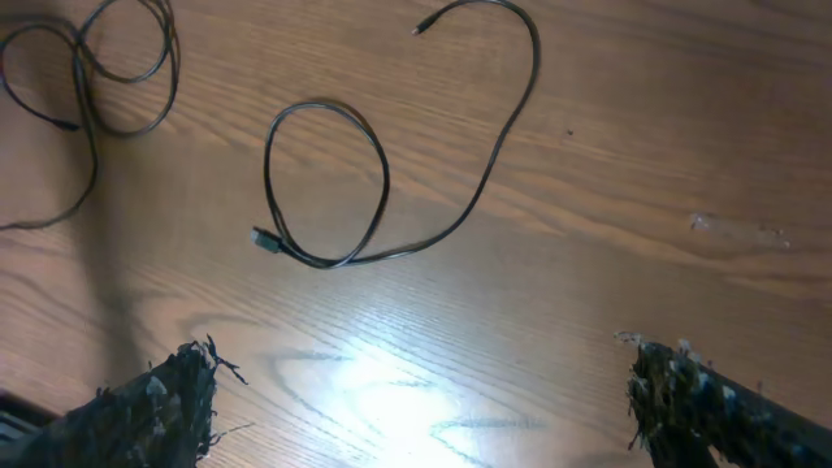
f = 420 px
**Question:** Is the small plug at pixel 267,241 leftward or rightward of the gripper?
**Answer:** Left.

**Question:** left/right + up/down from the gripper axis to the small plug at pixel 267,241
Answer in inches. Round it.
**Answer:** Left 6in and down 5in.

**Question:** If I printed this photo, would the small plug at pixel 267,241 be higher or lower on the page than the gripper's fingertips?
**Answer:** Higher.

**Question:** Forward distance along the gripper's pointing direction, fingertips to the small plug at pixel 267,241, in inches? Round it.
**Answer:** Approximately 13in.

